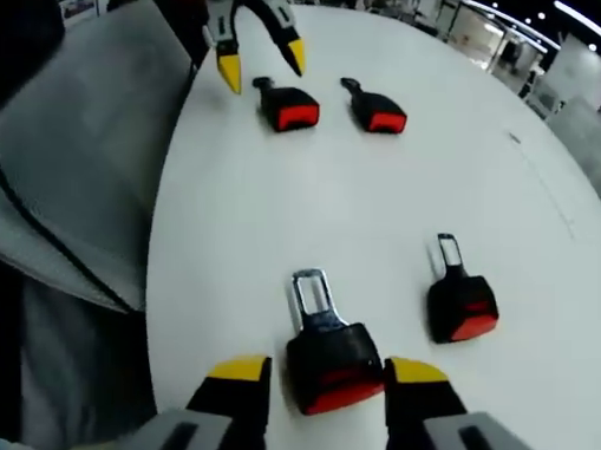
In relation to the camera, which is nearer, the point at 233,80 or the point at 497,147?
the point at 233,80

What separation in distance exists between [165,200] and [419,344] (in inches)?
9.04

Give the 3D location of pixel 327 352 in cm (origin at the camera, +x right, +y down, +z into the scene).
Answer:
(1.4, 6.6, 11.8)

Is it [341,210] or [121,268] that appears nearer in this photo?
[121,268]

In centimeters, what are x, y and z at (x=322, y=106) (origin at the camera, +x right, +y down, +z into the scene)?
(2.6, -15.0, 29.0)

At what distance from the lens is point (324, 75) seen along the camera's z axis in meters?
0.356

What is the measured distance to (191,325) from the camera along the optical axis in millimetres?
141

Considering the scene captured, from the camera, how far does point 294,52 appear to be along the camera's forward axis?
23.5cm

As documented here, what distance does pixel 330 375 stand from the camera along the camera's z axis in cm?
10.9

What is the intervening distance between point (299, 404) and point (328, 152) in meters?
0.214

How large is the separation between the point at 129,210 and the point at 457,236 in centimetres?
29.9

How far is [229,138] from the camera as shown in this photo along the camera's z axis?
0.242 meters

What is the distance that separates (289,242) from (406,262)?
90 mm

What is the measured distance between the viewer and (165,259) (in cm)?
16.5

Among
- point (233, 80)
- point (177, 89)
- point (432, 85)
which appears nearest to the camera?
point (233, 80)

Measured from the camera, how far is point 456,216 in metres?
0.210

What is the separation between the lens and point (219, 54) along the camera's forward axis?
215mm

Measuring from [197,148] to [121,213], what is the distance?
101 millimetres

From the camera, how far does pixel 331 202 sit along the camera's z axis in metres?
0.203

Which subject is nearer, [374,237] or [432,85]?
[374,237]

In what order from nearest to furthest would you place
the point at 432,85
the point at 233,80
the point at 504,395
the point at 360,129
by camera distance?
the point at 504,395, the point at 233,80, the point at 360,129, the point at 432,85

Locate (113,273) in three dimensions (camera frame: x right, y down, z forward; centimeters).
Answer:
(-13.2, 3.0, 13.8)

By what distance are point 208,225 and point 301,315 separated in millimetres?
98
